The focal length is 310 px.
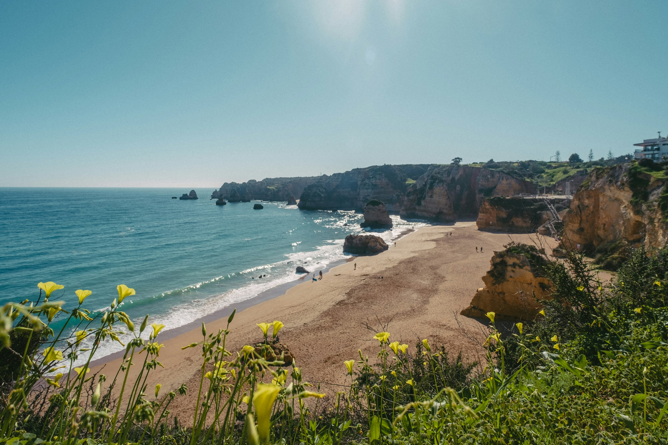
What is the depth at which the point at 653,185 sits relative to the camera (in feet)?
51.0

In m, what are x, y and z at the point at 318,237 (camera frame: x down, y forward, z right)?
(2.39, 46.28, -2.34)

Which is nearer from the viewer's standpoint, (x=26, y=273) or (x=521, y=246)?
(x=521, y=246)

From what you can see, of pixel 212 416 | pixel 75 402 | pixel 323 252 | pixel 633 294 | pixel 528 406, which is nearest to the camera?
pixel 75 402

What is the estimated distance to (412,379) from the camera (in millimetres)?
2417

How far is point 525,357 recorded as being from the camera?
4.00 meters

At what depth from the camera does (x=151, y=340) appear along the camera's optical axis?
7.72 ft

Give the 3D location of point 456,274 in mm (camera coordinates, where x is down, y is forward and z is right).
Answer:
(3774, 21936, 8750)

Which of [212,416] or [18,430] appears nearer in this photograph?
[18,430]

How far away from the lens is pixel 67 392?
1626 millimetres

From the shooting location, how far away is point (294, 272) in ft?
91.8

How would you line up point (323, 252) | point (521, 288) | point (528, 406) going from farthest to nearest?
1. point (323, 252)
2. point (521, 288)
3. point (528, 406)

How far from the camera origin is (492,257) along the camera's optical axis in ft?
41.6

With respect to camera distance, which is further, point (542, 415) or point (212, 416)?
point (212, 416)

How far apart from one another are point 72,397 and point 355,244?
109 feet

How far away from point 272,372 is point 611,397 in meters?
2.95

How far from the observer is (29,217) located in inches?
2307

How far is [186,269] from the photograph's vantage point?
27.2 metres

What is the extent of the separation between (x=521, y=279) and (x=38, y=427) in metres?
13.9

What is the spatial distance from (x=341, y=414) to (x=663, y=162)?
82.2ft

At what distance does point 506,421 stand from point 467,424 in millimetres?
248

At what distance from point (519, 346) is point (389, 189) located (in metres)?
74.5

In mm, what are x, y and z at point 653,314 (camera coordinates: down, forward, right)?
(1082, 3617, 3737)
